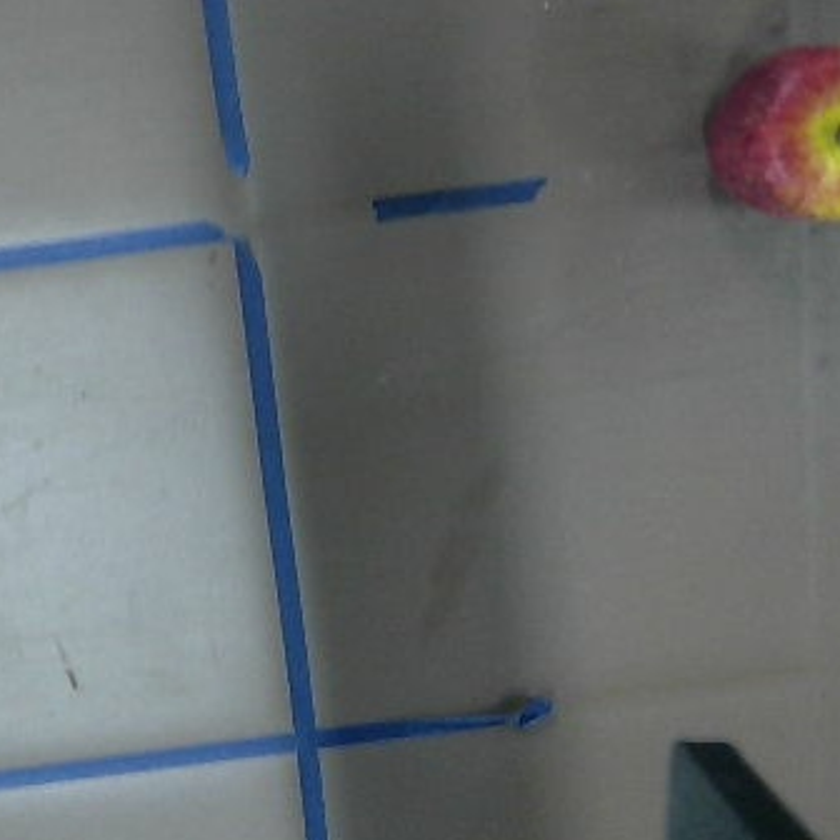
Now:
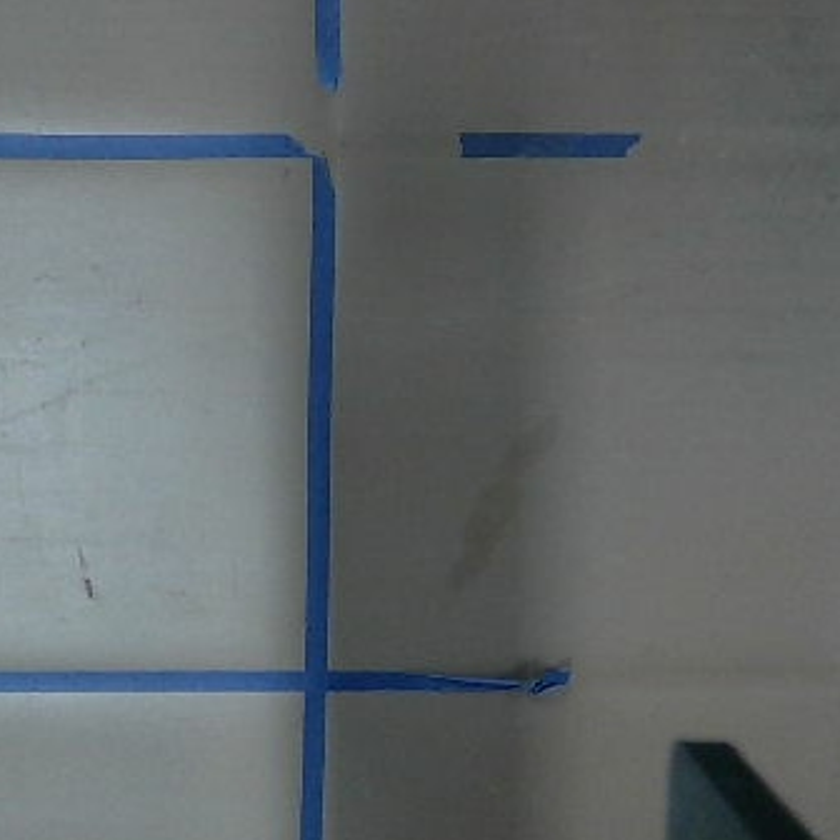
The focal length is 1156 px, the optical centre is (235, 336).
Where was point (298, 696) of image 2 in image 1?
[291, 758]
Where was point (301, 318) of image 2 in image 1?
[243, 394]
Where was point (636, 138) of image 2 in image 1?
[542, 182]
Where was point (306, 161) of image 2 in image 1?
[227, 244]
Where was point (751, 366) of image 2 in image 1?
[685, 384]
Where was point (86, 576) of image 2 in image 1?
[68, 668]
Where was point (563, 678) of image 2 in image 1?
[546, 708]
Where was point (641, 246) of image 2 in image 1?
[562, 283]
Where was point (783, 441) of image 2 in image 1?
[726, 452]
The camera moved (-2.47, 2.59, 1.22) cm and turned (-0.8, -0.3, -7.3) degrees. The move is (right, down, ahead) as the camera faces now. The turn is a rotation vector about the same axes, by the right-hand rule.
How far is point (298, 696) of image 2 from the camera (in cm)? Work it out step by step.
Match in image 1: (291, 758)
Lens distortion: small
Corrected for the turn = (291, 758) rotated by (0.8, 0.3, 7.3) degrees = (244, 744)
Disparity in x = 244 - 298 = -54 px
Pixels from centre = 244 - 235 = 9 px
Depth = (focal length * move right - pixels from centre * move ahead) / disparity = (1156 * (-2.47) - 9 * 1.22) / (-54) = (-2855.32 - 10.98) / (-54) = -2866.3 / (-54) = 53.1 cm
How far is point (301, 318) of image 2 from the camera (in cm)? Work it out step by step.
Match in image 1: (243, 394)
Lens distortion: small
Corrected for the turn = (243, 394) rotated by (0.8, 0.3, 7.3) degrees = (243, 379)
Disparity in y = 379 - 318 = 61 px
Pixels from centre = 379 - 336 = 43 px
Depth = (focal length * move down - pixels from centre * move ahead) / disparity = (1156 * 2.59 - 43 * 1.22) / 61 = (2994.04 - 52.46) / 61 = 2941.58 / 61 = 48.2 cm
